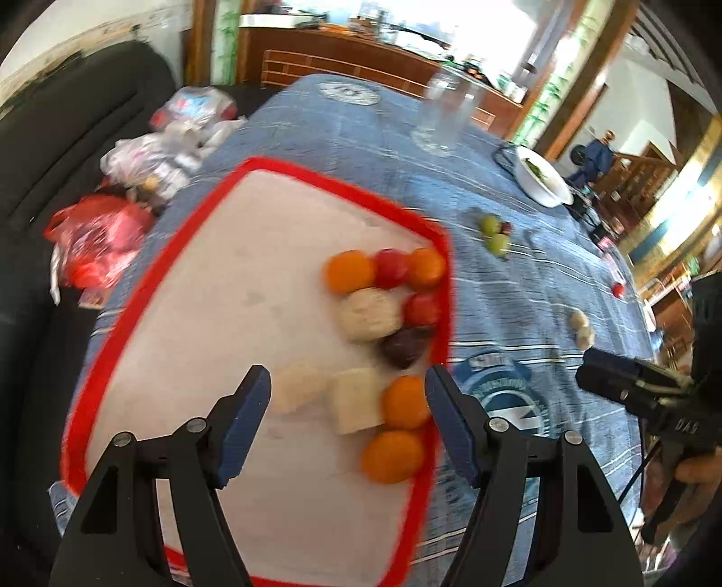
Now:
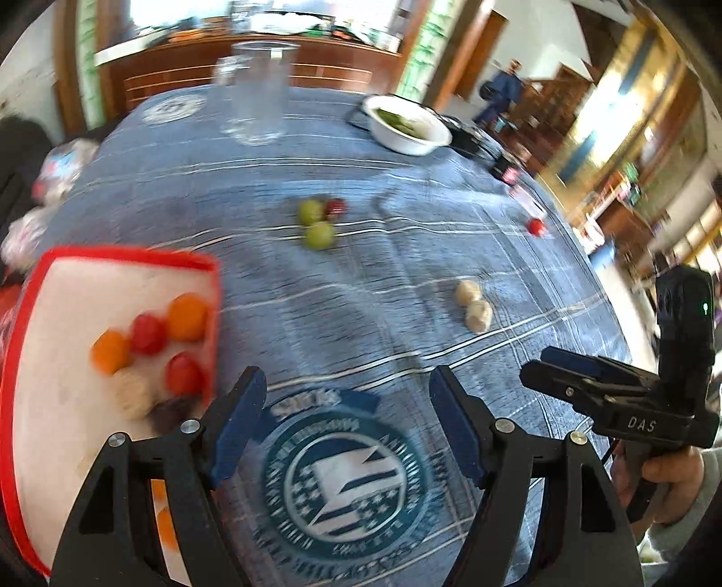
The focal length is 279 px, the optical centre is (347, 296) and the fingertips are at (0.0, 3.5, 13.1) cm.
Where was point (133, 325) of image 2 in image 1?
[377, 257]
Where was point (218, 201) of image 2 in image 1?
[423, 188]
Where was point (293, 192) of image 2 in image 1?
[478, 205]
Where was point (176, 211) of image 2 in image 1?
[388, 181]
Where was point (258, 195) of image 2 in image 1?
[453, 196]
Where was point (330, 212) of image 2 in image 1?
[503, 230]
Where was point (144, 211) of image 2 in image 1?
[359, 168]
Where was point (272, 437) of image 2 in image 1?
[469, 382]
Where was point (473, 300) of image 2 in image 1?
[584, 326]
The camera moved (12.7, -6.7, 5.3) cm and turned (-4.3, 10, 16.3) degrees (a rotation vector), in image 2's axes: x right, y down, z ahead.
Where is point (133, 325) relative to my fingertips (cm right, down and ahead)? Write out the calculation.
Same point in image 1: (377, 257)
Lens distortion: too large to triangulate
Depth by eye: about 15.1 cm
Right of the camera: about -14.8 cm
Down from the camera: about 2.0 cm
Offset = (right, down, depth) - fingertips = (-14.8, 2.0, 15.1) - (0.0, 3.5, 13.1) = (-14.8, -1.5, 2.0) cm
Between the fingers? no
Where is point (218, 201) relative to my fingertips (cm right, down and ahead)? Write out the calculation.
Same point in image 1: (423, 188)
Lens distortion: too large to triangulate
Depth by eye: about 24.6 cm
Right of the camera: about -12.9 cm
Down from the camera: about -9.5 cm
Offset = (right, down, depth) - fingertips = (-12.9, -9.5, 24.6) - (0.0, 3.5, 13.1) = (-12.9, -13.0, 11.5) cm
Between the fingers? no
